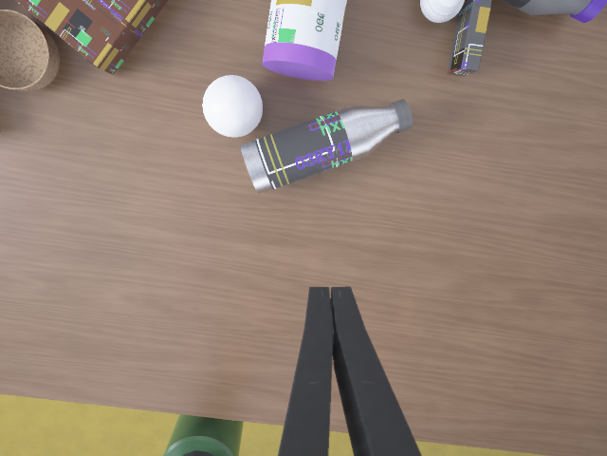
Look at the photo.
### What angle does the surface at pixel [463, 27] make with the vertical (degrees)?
0°

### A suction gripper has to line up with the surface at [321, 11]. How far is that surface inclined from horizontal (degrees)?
21°

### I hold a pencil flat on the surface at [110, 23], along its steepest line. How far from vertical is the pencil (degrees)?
90°

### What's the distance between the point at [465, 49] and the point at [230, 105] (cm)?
23cm

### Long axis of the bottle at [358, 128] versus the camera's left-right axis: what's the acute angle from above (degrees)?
19°

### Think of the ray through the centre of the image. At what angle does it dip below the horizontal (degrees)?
78°

